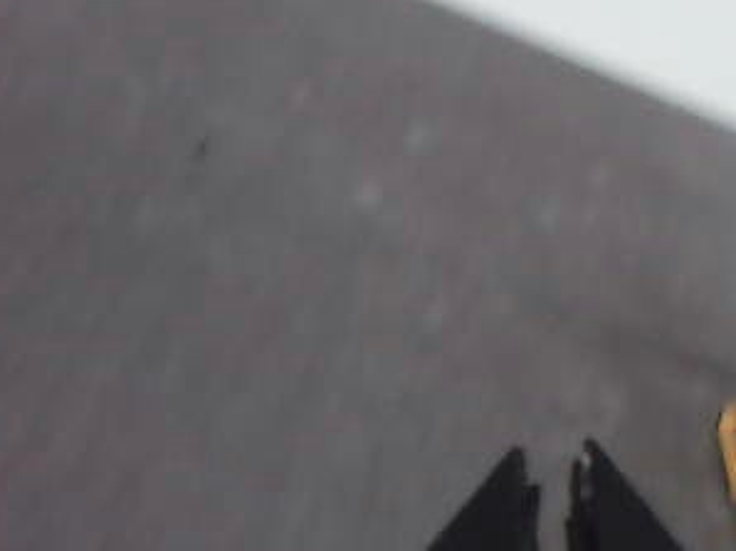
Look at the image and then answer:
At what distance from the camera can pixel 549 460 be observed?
0.44 metres

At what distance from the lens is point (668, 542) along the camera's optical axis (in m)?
0.10

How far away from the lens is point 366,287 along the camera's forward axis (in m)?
0.49

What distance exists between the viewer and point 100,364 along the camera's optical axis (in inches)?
15.91

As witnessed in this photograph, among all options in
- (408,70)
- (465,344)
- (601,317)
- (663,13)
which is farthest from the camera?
(663,13)

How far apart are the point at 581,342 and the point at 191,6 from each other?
0.28 meters

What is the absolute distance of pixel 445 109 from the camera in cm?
63.4

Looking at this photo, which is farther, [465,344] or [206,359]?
[465,344]

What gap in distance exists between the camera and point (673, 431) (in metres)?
0.48

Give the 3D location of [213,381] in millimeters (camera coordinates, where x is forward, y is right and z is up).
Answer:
(415, -53, -37)

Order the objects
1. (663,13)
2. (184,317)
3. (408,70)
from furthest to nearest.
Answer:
(663,13)
(408,70)
(184,317)

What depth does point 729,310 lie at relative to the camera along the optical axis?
57.5 centimetres

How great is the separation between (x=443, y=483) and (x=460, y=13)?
1.379 ft

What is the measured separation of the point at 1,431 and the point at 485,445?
0.555 ft

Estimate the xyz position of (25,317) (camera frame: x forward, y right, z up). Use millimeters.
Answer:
(409, -114, -14)

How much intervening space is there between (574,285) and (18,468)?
27.6 cm

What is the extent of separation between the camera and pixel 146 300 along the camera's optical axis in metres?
0.43

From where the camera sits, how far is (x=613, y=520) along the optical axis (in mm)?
106

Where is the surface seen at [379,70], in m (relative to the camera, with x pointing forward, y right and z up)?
(0.640, 0.006, 0.117)

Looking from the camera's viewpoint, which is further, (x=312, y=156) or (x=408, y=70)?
(x=408, y=70)

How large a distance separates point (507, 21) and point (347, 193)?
0.28 meters

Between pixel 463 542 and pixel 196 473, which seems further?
pixel 196 473

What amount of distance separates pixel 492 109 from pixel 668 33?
0.17 meters
